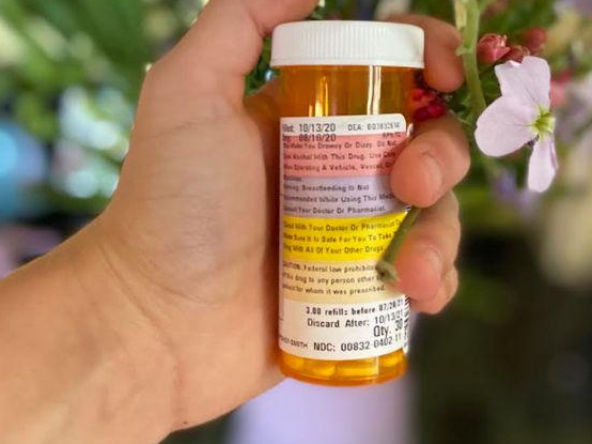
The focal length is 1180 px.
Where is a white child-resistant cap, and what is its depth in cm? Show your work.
Location: (347, 44)
Endpoints: (273, 43), (424, 44)
Size in the image = sqrt((424 - 273)^2 + (44 - 43)^2) = 151 px
Physical size ≈ 3.3 cm
Depth = focal length * physical size / size in the image = 1180 * 3.3 / 151 = 25.8 cm
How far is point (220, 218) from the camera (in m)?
0.275
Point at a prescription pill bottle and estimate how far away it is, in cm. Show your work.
Location: (341, 197)
Endpoints: (338, 383), (344, 24)
Size in the image = sqrt((344 - 338)^2 + (383 - 24)^2) = 359 px
Physical size ≈ 7.8 cm
Depth = focal length * physical size / size in the image = 1180 * 7.8 / 359 = 25.6 cm
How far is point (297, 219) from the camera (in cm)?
25.9
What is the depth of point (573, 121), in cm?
30.6
